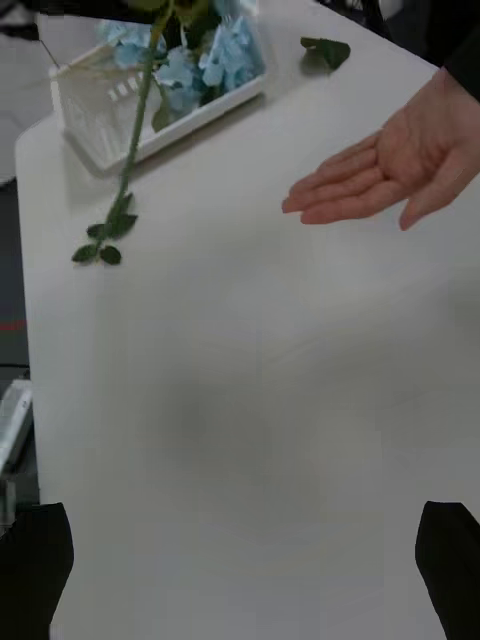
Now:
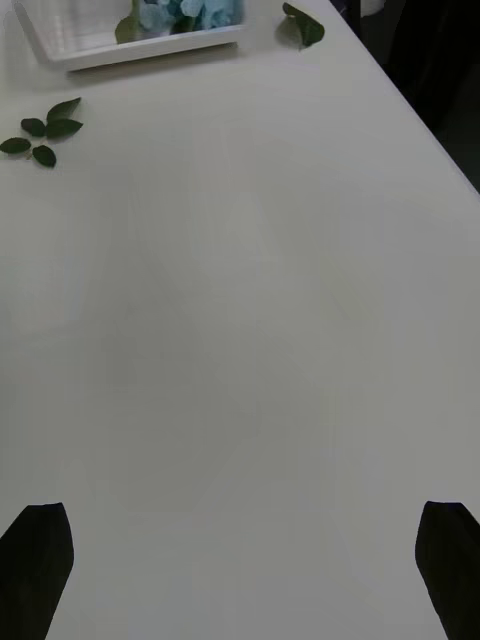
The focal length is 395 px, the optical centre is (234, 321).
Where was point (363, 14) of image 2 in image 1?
[386, 17]
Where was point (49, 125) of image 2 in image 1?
[110, 226]
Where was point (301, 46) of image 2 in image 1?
[329, 71]
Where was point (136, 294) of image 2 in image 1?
[219, 371]
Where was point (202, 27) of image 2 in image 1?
[227, 90]
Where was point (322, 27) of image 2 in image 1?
[346, 45]
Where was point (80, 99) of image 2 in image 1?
[132, 194]
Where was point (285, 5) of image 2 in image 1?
[302, 40]
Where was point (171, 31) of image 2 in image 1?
[200, 104]
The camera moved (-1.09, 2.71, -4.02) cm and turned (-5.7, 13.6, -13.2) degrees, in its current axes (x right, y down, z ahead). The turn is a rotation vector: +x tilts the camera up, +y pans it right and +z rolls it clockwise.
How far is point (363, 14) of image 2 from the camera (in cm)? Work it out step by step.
In image 1: (386, 17)
Lens distortion: too large to triangulate
Depth ≈ 194.3 cm
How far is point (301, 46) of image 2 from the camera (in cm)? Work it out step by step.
In image 1: (329, 71)
Lens distortion: small
With the camera's turn undone = (329, 71) rotated by (5.7, -13.6, 13.2) degrees = (297, 45)
Shift in x = 297 - 301 = -4 px, too small to triangulate
Depth ≈ 68.7 cm
